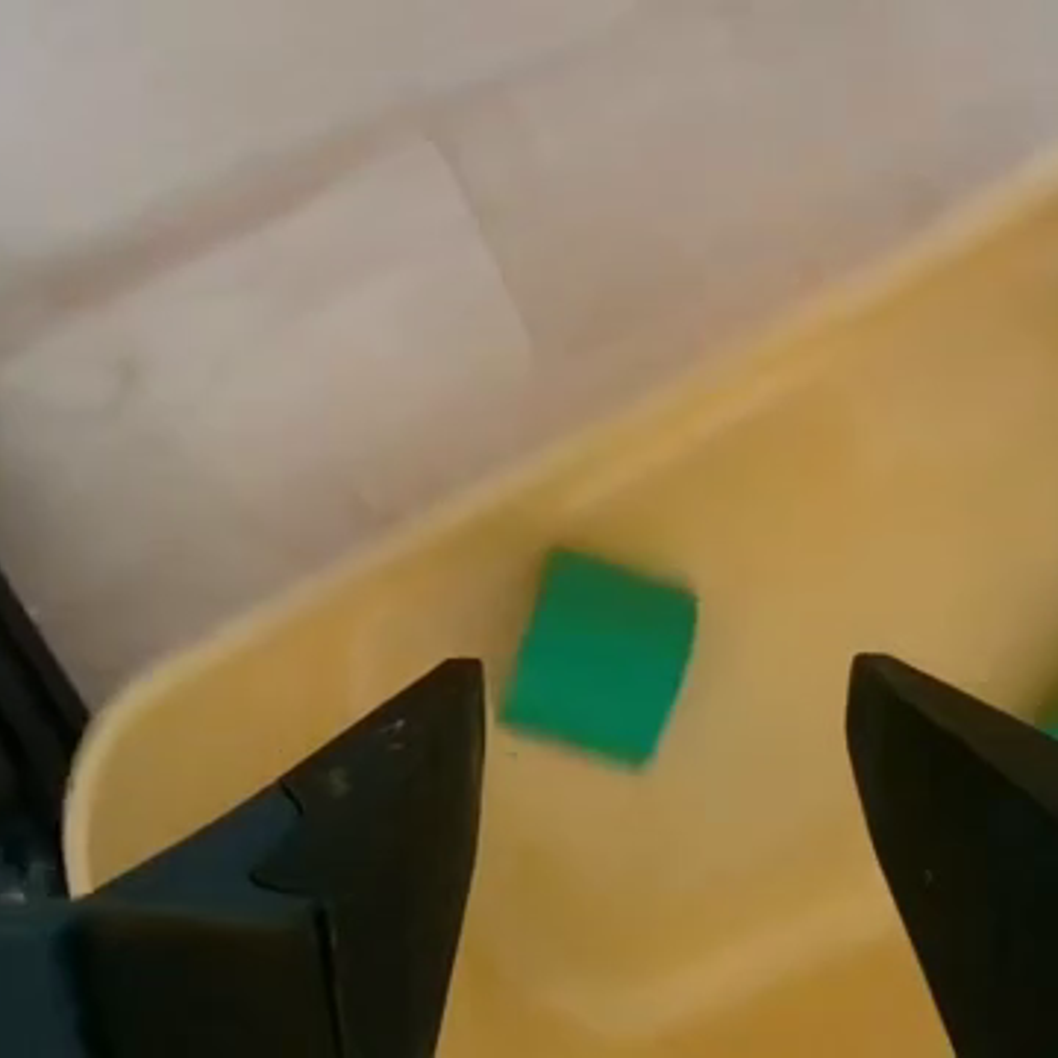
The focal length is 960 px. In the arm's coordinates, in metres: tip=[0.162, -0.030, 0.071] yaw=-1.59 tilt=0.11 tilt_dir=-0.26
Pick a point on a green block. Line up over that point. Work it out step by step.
Green block: pixel (606, 645)
Spot straight below the gripper: (614, 538)
Offset right in the image ≈ -0.003 m
Offset up in the image ≈ -0.016 m
Image right, in the arm's axes = (cos(yaw), sin(yaw)) = (cos(-1.59), sin(-1.59)) = (-0.019, -1.000)
Image up, in the arm's axes = (-sin(yaw), cos(yaw)) = (1.000, -0.019)
Move = offset right × image right + offset up × image up = -0.003 × (-0.019, -1.000) + (-0.016) × (1.000, -0.019) = (-0.016, 0.003) m
New position = tip + move = (0.162, -0.030) + (-0.016, 0.003) = (0.146, -0.027) m
Distance to move = √((-0.016)² + 0.003²) = 0.016 m
Already lined up (within 0.02 m)? 0.016 < 0.02, so yes
